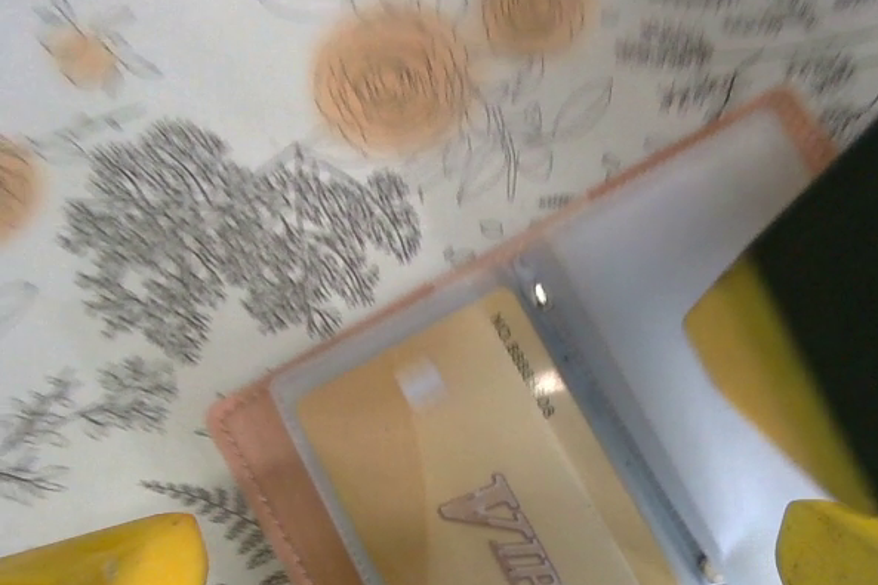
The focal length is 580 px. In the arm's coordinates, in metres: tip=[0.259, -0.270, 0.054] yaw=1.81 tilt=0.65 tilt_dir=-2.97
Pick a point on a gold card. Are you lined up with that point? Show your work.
Gold card: at (521, 565)
Where the gripper would land if it went straight down: (483, 514)
Offset right in the image ≈ 0.009 m
Offset up in the image ≈ -0.011 m
Image right, in the arm's axes = (cos(yaw), sin(yaw)) = (cos(1.81), sin(1.81)) = (-0.237, 0.972)
Image up, in the arm's axes = (-sin(yaw), cos(yaw)) = (-0.972, -0.237)
Move = offset right * image right + offset up * image up = 0.009 * (-0.237, 0.972) + (-0.011) * (-0.972, -0.237) = (0.009, 0.011) m
Target = tip + move = (0.259, -0.270) + (0.009, 0.011) = (0.268, -0.259) m
Length of the move = sqrt(0.009^2 + 0.011^2) = 0.014 m
Lined up (within 0.02 m)? 0.014 < 0.02, so yes
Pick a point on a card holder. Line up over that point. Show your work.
Card holder: at (505, 480)
Where the gripper would land if it went straight down: (483, 514)
Offset right in the image ≈ 0.005 m
Offset up in the image ≈ 0.006 m
Image right, in the arm's axes = (cos(yaw), sin(yaw)) = (cos(1.81), sin(1.81)) = (-0.237, 0.972)
Image up, in the arm's axes = (-sin(yaw), cos(yaw)) = (-0.972, -0.237)
Move = offset right * image right + offset up * image up = 0.005 * (-0.237, 0.972) + 0.006 * (-0.972, -0.237) = (-0.007, 0.003) m
Target = tip + move = (0.259, -0.270) + (-0.007, 0.003) = (0.252, -0.267) m
Length of the move = sqrt((-0.007)^2 + 0.003^2) = 0.008 m
Lined up already (within 0.02 m)? 0.008 < 0.02, so yes
